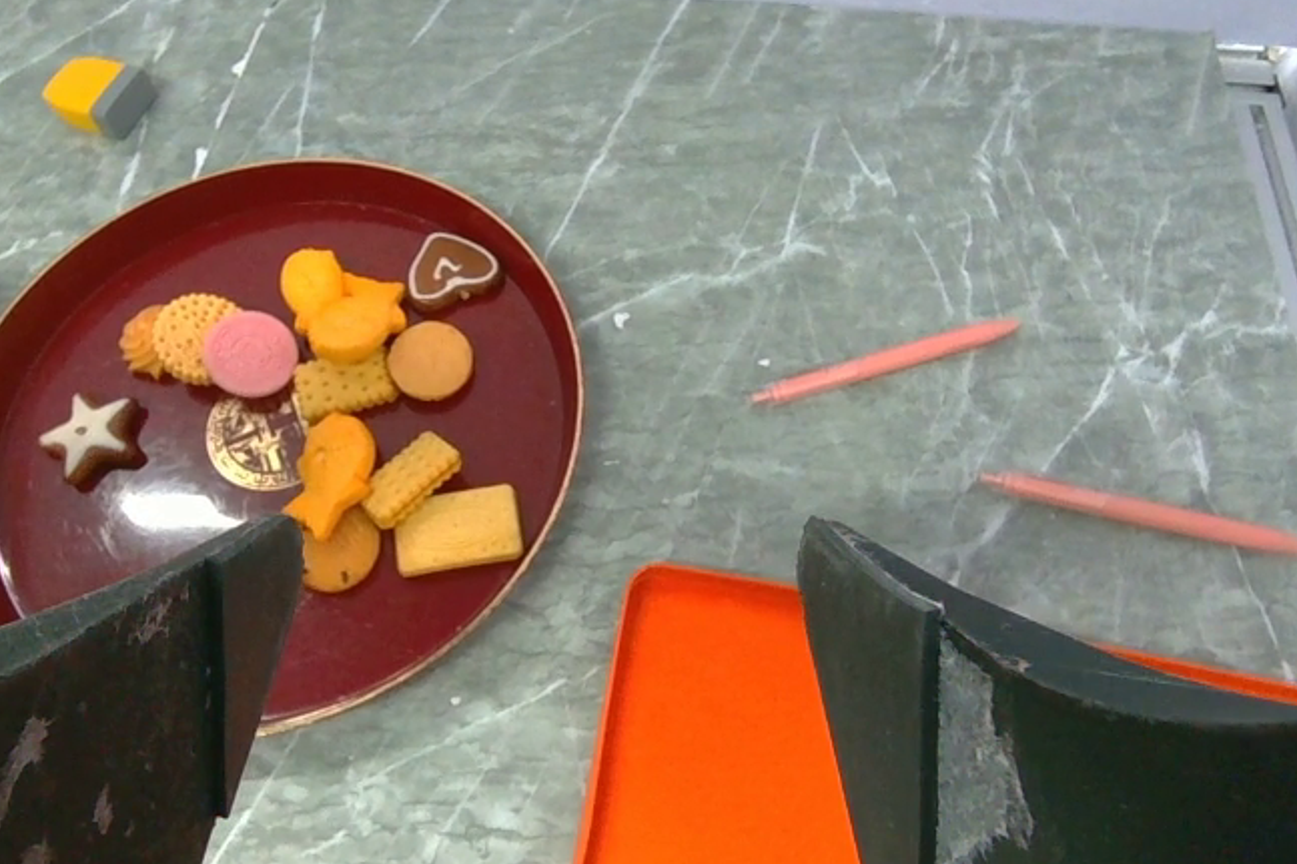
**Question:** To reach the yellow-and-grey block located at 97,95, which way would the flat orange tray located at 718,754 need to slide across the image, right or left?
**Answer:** left

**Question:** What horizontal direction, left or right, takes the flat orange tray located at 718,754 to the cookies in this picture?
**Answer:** left

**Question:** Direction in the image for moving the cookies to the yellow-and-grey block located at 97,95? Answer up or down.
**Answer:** up

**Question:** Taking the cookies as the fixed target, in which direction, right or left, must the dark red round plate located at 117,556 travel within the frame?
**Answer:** right

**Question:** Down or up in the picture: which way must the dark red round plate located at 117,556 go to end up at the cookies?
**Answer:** up

